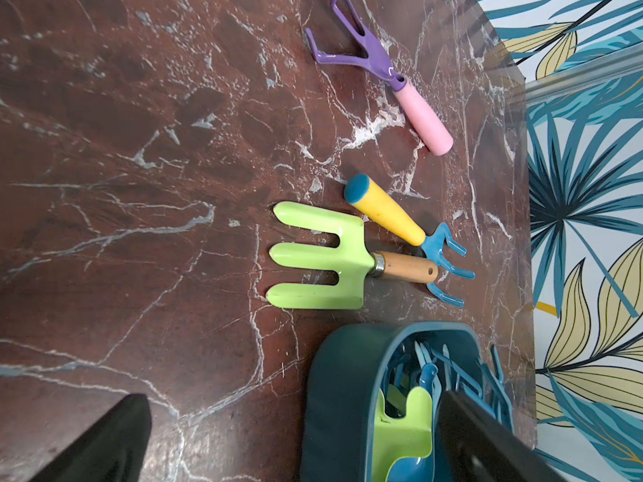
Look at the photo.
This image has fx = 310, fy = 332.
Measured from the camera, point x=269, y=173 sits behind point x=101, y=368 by 72 millimetres.
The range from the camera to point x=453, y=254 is 409 millimetres.
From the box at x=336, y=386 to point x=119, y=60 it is 204 millimetres.
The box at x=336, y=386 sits 191 millimetres from the camera.
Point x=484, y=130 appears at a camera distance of 511 millimetres.
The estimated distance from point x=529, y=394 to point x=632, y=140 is 489 millimetres.
